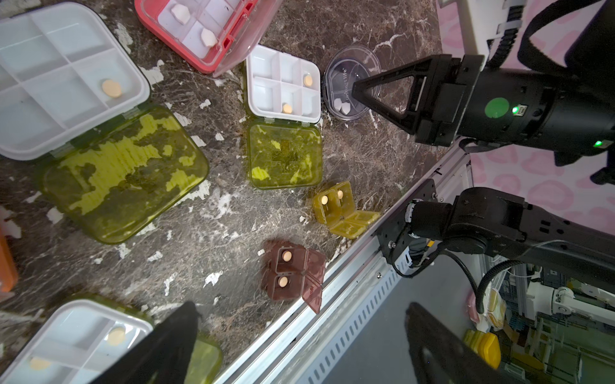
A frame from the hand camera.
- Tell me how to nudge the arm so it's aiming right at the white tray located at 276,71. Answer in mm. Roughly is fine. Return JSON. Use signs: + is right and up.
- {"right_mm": -25, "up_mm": 92}
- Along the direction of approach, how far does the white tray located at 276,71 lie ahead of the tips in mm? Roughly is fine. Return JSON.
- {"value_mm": 197}
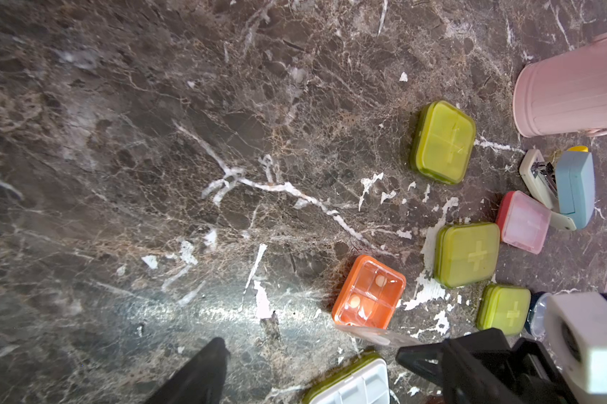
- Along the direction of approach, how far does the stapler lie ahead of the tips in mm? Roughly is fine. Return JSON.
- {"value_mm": 245}
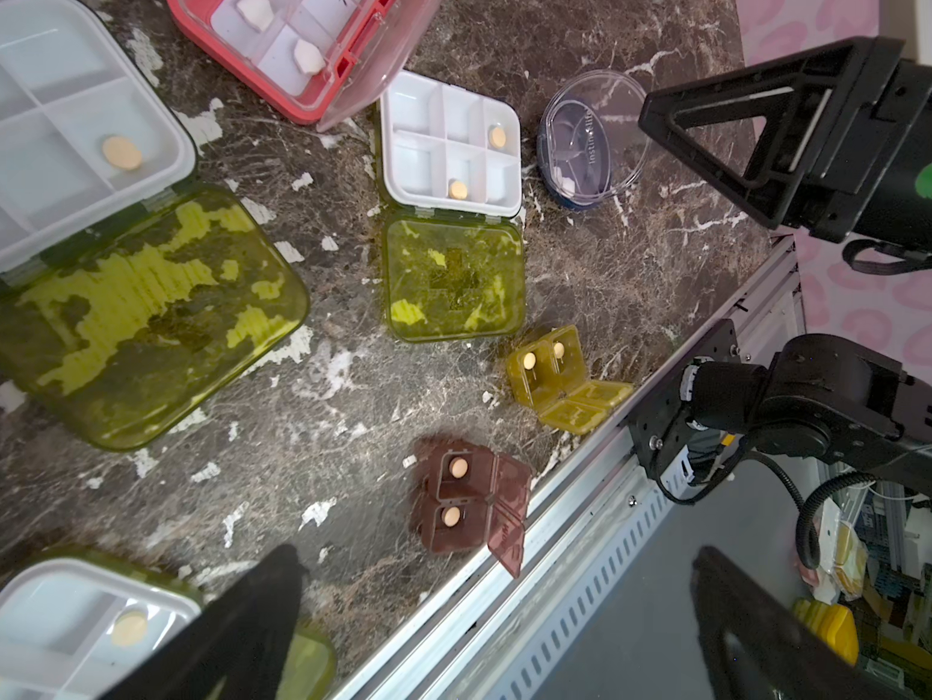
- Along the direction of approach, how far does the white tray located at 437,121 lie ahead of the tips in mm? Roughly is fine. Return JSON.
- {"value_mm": 194}
